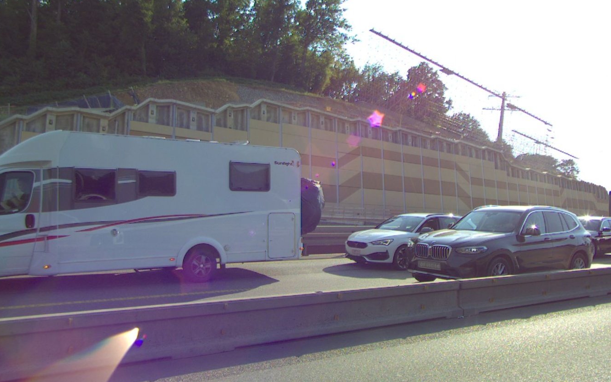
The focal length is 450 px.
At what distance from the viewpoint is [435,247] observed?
913 cm

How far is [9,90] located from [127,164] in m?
67.2

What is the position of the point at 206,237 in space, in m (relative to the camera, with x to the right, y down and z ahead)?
(-1.98, 0.88, 8.84)

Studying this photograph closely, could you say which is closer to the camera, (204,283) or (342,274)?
(204,283)

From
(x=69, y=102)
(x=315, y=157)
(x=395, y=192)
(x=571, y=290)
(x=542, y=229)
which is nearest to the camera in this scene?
(x=571, y=290)

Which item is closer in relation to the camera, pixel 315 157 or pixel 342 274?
pixel 342 274

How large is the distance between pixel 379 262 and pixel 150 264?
6603mm

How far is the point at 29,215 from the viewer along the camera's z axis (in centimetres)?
715

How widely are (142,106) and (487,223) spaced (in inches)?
1780

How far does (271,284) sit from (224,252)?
3.81 ft

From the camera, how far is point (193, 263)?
8.69 m

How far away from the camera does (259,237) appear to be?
375 inches

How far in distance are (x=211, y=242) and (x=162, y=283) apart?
1.23m

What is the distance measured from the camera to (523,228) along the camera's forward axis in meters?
9.31

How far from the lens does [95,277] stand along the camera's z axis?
8441mm

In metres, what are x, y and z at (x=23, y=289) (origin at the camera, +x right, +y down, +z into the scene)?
(-4.65, 1.56, 7.10)

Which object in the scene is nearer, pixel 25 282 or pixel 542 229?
pixel 25 282

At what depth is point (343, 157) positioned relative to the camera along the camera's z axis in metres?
66.8

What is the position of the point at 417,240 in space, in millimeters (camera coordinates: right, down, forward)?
(2376, 1024, 9832)

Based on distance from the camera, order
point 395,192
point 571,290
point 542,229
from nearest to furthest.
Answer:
1. point 571,290
2. point 542,229
3. point 395,192

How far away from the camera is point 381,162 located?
7225 cm

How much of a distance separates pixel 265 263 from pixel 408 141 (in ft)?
229

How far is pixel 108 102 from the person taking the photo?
50533 millimetres
